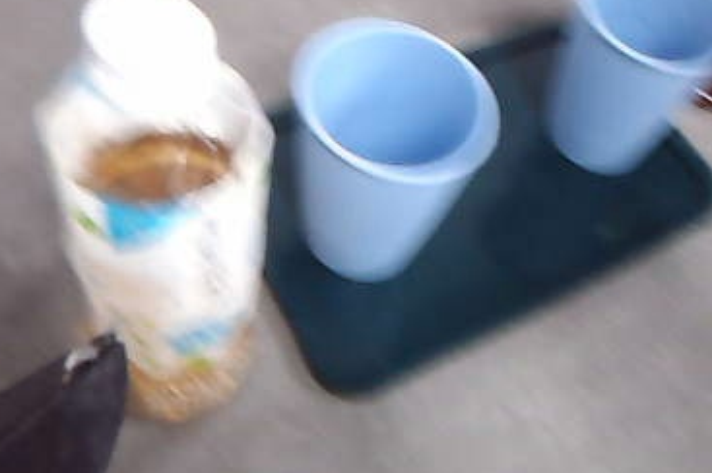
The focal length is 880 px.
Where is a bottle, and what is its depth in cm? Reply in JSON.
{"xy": [156, 136], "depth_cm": 25.9}
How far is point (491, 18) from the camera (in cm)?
59.2
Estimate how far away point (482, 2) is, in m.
0.599
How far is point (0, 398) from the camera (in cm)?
10.2
